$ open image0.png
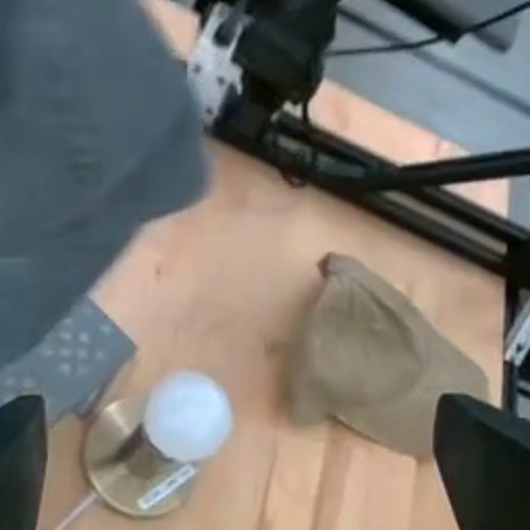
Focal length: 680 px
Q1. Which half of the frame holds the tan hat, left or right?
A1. right

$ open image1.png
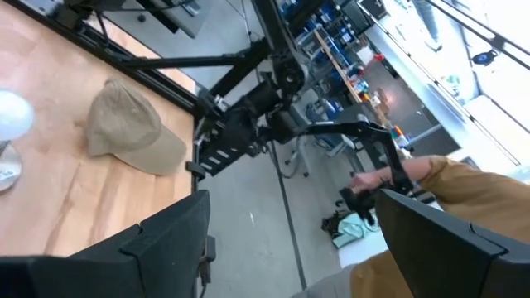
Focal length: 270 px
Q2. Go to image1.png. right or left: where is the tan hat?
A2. left

